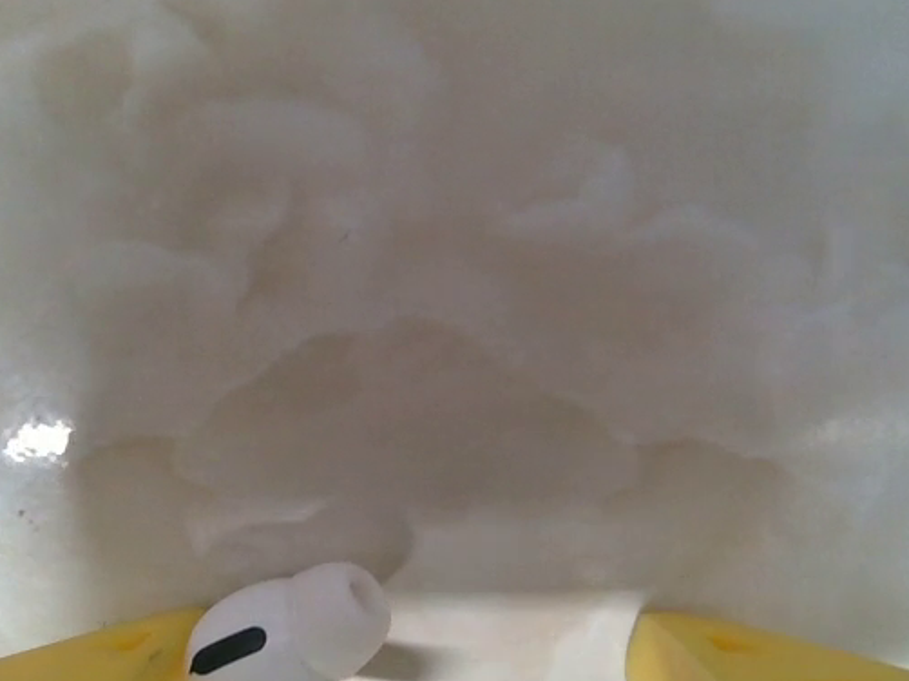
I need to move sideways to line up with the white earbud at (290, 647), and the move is 1.5 centimetres to the left.
